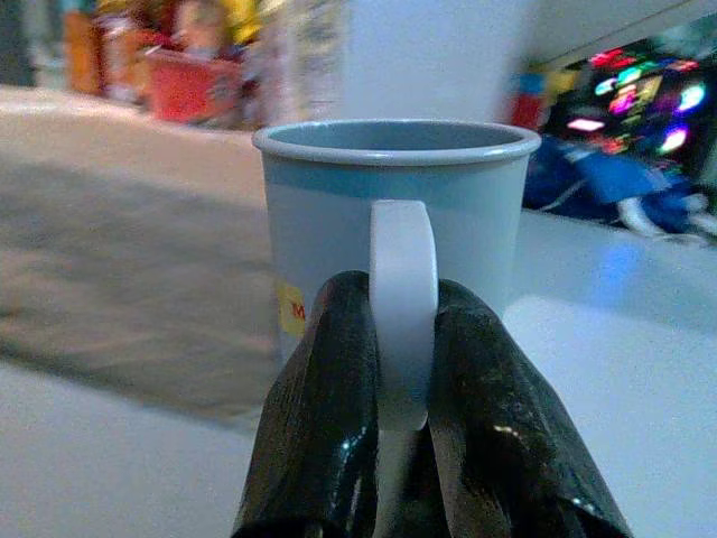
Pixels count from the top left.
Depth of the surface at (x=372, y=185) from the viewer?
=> About 106 millimeters.
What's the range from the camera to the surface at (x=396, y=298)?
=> About 77 millimeters.
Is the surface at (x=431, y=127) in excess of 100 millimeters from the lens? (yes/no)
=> Yes.
